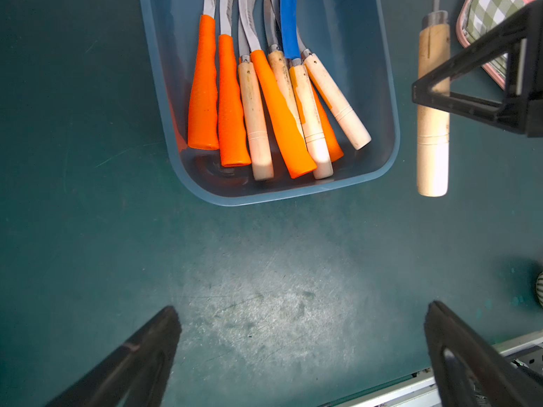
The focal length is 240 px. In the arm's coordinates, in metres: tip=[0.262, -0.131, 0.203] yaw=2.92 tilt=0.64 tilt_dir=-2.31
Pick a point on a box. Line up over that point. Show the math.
Box: at (288, 192)
Going straight down, the gripper lands at: (238, 251)
Offset right in the image ≈ 0.040 m
Offset up in the image ≈ 0.060 m
Image right, in the arm's axes = (cos(yaw), sin(yaw)) = (cos(2.92), sin(2.92)) = (-0.976, 0.220)
Image up, in the arm's axes = (-sin(yaw), cos(yaw)) = (-0.220, -0.976)
Move = offset right × image right + offset up × image up = 0.040 × (-0.976, 0.220) + 0.060 × (-0.220, -0.976) = (-0.052, -0.050) m
Target = tip + move = (0.262, -0.131) + (-0.052, -0.050) = (0.210, -0.181) m
Length of the move = √((-0.052)² + (-0.050)²) = 0.072 m
Lined up already (within 0.02 m)? 0.072 ≥ 0.02, so no
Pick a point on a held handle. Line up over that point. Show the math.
Held handle: at (432, 132)
Going straight down, the gripper lands at: (238, 251)
Offset right in the image ≈ 0.137 m
Offset up in the image ≈ 0.103 m
Image right, in the arm's axes = (cos(yaw), sin(yaw)) = (cos(2.92), sin(2.92)) = (-0.976, 0.220)
Image up, in the arm's axes = (-sin(yaw), cos(yaw)) = (-0.220, -0.976)
Move = offset right × image right + offset up × image up = 0.137 × (-0.976, 0.220) + 0.103 × (-0.220, -0.976) = (-0.156, -0.070) m
Target = tip + move = (0.262, -0.131) + (-0.156, -0.070) = (0.106, -0.201) m
Length of the move = √((-0.156)² + (-0.070)²) = 0.171 m
Lined up already (within 0.02 m)? 0.171 ≥ 0.02, so no
